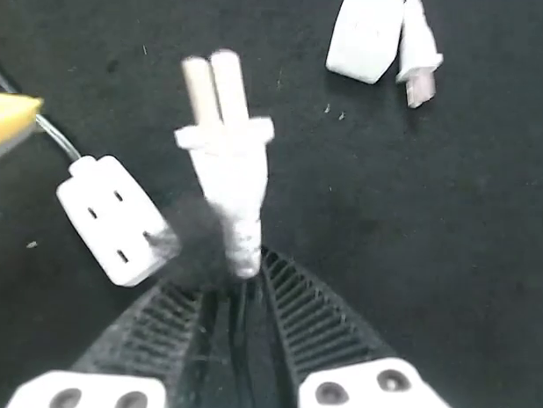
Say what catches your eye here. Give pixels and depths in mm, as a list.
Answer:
- white two-prong plug (224, 156): 93 mm

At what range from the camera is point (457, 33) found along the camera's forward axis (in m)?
0.227

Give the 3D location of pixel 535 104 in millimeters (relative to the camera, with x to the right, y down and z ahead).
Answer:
(149, -56, 225)

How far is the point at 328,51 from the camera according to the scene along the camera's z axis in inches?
8.35

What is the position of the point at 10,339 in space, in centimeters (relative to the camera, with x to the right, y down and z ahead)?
(-10.9, 5.7, 16.7)

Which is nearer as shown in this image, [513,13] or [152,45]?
[152,45]

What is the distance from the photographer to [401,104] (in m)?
0.213

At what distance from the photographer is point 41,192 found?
7.04 inches

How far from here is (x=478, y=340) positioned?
195mm

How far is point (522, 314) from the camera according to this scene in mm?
201

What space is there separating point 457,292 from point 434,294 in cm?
1.2

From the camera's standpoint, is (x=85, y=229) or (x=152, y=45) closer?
(x=85, y=229)

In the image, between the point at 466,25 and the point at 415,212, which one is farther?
the point at 466,25

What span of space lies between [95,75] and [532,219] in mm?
232

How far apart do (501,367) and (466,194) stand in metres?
0.085

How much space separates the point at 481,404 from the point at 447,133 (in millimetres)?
134

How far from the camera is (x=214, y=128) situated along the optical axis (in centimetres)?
9.2

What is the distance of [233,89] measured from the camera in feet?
0.294
